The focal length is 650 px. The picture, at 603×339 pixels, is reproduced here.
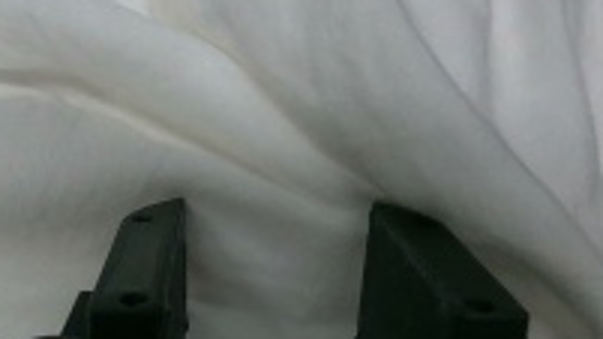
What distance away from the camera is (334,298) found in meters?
0.108

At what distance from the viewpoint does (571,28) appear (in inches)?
5.65

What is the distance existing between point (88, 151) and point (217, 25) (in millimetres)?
39

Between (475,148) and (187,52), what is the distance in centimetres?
5.7

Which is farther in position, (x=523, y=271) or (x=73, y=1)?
(x=73, y=1)

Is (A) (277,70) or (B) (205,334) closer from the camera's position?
(B) (205,334)

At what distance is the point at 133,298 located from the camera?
0.074 meters

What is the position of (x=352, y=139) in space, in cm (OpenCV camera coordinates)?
(0.8, -0.5, 11.2)

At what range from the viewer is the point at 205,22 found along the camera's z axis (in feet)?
0.446

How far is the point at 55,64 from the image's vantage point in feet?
0.415

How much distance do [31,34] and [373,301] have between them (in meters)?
0.085

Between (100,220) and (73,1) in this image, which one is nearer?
(100,220)

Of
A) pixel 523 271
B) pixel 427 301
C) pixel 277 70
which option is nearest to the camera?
pixel 427 301

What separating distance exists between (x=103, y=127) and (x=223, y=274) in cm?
3.7

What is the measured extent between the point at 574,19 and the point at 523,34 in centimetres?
1.5

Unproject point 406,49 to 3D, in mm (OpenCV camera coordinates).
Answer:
(18, -21, 119)

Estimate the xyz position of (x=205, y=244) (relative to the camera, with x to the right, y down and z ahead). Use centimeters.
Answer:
(-1.7, 1.3, 11.0)

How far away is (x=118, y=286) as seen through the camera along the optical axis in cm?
7.5

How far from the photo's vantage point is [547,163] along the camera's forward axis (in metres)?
0.118

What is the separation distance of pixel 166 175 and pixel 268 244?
22 mm

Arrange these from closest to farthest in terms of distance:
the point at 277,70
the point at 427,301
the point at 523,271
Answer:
the point at 427,301 → the point at 523,271 → the point at 277,70

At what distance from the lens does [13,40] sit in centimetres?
12.8

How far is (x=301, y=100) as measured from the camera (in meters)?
0.118
